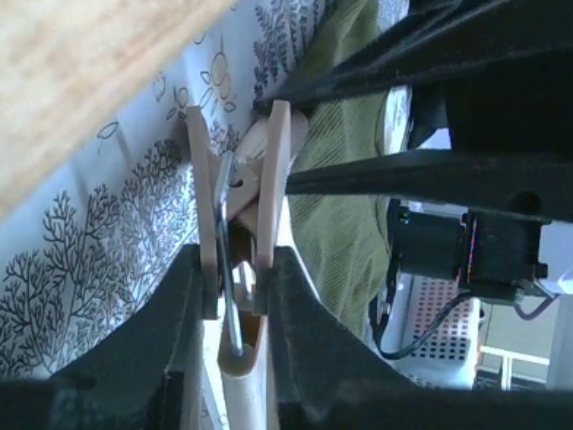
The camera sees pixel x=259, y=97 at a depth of 21.9 cm.
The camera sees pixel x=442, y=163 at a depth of 19.4 cm.
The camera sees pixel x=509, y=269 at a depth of 57.3 cm.
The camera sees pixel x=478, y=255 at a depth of 59.5 cm.
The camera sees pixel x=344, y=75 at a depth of 19.8 cm.
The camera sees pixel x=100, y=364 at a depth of 7.8 cm.
